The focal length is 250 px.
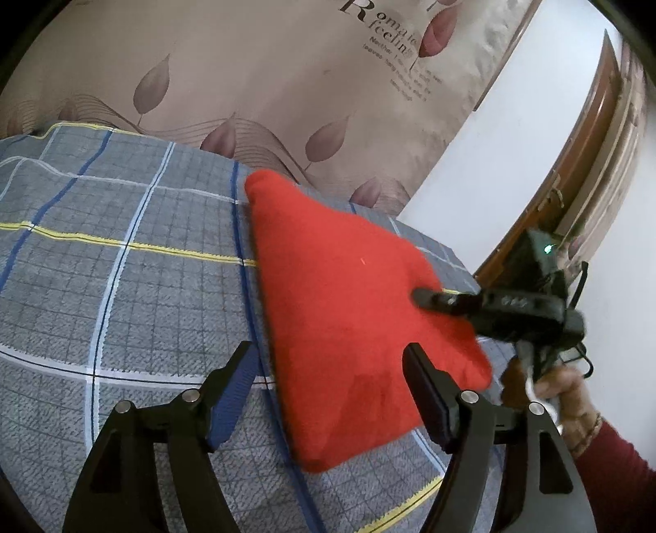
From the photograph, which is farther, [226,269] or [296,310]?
[226,269]

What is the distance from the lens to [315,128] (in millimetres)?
327

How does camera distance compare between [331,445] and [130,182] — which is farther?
[130,182]

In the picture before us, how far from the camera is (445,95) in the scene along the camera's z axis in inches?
12.99

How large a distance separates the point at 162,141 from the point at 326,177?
27.1 centimetres

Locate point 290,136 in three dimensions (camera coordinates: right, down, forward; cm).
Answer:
(-5.7, -21.0, 33.1)

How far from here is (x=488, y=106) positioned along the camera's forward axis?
0.365 m

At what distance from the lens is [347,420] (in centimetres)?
12.5

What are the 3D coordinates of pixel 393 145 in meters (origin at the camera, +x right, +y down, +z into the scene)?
(0.113, -0.230, 0.386)

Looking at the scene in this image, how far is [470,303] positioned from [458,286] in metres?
0.317

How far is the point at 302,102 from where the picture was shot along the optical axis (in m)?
0.291

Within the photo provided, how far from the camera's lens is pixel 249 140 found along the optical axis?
32.0 centimetres

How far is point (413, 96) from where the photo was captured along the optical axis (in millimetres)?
325

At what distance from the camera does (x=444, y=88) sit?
0.320m

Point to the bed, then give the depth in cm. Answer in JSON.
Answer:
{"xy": [122, 287], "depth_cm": 12.3}

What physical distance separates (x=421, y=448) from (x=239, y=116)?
16.99 inches

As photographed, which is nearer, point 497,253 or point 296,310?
point 296,310

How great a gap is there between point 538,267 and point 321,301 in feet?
0.676

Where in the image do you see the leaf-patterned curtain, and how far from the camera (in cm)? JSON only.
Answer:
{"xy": [286, 82], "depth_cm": 26.5}

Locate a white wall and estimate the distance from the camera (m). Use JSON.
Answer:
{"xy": [492, 143], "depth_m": 0.443}

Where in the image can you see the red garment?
(344,311)
